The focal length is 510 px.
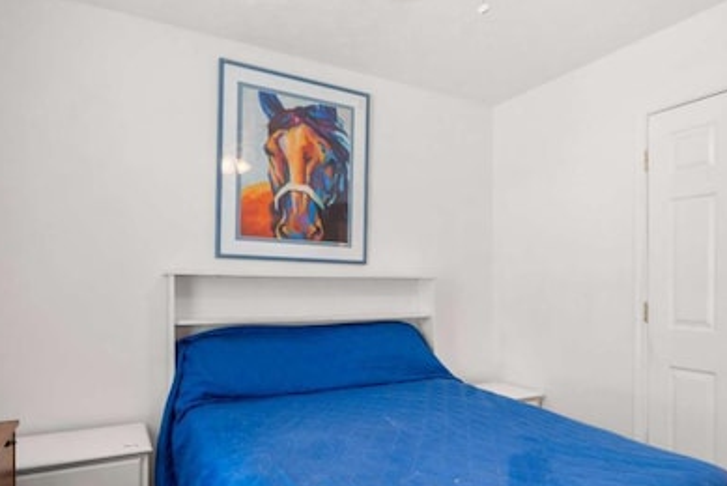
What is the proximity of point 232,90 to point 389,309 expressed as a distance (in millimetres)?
1458

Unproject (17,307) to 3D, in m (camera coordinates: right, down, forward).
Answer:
(-1.43, 0.28, 2.32)

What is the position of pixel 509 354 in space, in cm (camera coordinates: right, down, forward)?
(98, 74, 328)

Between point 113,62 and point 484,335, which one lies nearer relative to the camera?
point 113,62

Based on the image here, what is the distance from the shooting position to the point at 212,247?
268 centimetres

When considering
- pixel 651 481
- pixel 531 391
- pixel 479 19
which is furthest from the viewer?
pixel 531 391

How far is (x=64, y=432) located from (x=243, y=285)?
3.23 ft

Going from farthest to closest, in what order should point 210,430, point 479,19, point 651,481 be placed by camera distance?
point 479,19 → point 210,430 → point 651,481

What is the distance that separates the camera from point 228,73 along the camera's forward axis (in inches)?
108

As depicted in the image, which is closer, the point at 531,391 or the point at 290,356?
the point at 290,356

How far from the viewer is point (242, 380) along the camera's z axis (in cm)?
234

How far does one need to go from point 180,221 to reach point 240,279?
40 cm

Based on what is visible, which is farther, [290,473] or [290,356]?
[290,356]

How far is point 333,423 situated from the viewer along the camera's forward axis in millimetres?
1915

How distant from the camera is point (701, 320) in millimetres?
2151

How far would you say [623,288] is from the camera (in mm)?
2518

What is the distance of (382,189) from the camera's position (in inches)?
123

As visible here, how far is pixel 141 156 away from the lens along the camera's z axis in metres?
2.57

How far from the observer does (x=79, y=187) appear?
2460mm

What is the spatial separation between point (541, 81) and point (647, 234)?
3.97 feet

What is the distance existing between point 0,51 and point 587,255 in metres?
2.90

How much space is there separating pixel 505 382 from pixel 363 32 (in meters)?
2.27

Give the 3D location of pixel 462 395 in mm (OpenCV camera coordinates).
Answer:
(472, 717, 2325)
